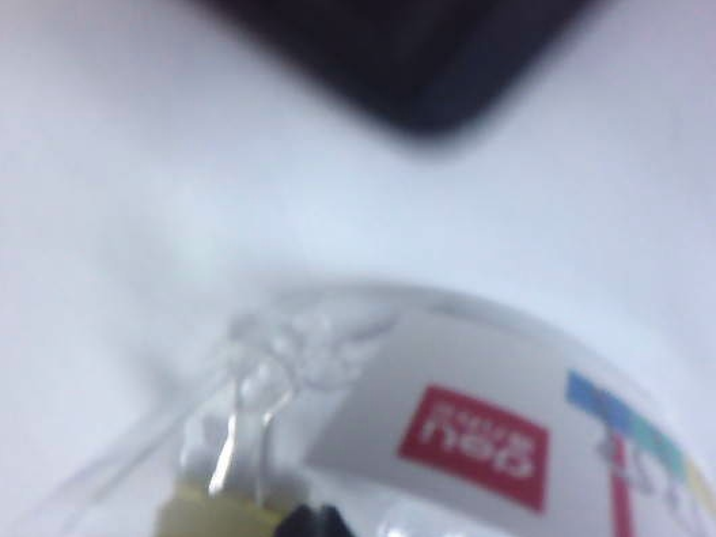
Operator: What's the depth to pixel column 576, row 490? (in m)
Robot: 0.076 m.
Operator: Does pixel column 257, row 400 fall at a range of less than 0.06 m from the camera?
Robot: No.
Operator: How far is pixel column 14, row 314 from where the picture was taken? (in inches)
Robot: 4.8 in.
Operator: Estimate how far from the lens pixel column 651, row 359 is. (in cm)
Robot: 8.3 cm.
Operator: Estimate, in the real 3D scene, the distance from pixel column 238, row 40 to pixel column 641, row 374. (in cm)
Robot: 7.2 cm.
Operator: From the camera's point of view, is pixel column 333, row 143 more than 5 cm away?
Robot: Yes.
